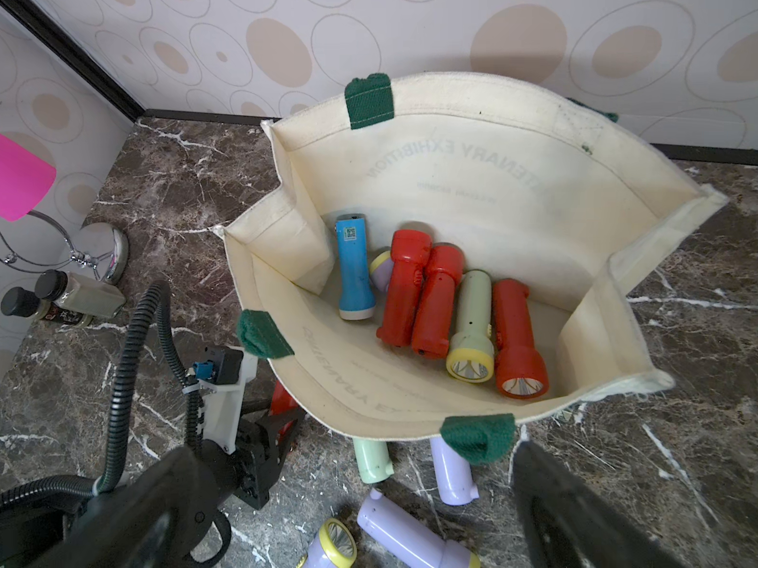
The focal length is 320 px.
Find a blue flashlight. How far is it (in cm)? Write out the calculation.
Location: (354, 267)
Edge pixels: (352, 215), (357, 319)
Span in the image = sqrt((357 - 352)^2 + (319 - 215)^2) = 104 px
Actual span ≈ 11.8 cm
Depth = focal length * actual span / span in the image = 320 * 11.8 / 104 = 36.3 cm
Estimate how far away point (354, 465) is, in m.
0.38
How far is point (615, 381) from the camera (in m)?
0.15
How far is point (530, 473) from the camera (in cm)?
8.6
